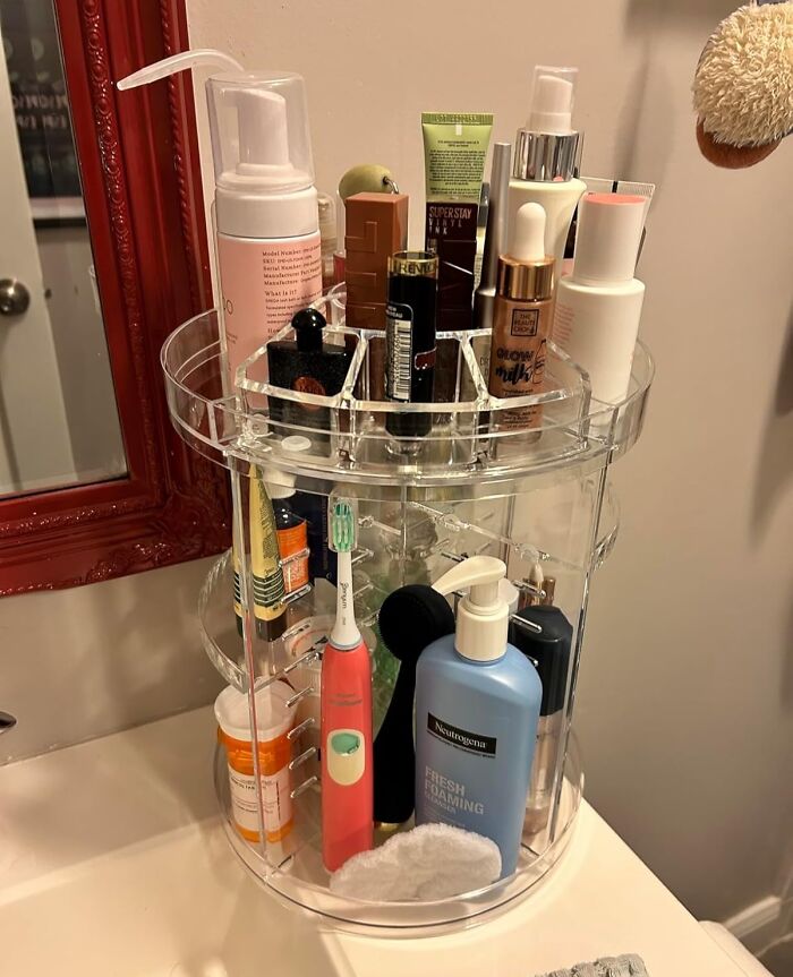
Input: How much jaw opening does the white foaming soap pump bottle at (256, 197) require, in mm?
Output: 56 millimeters
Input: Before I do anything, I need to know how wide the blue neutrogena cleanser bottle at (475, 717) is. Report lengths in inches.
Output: 3.0 inches
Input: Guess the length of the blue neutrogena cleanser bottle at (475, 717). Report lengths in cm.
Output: 19.8 centimeters
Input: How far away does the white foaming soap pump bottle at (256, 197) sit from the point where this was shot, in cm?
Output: 73.3 centimeters
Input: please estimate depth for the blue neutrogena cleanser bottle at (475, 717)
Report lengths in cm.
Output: 80.5 centimeters
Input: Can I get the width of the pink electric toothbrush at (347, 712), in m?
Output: 0.030 meters
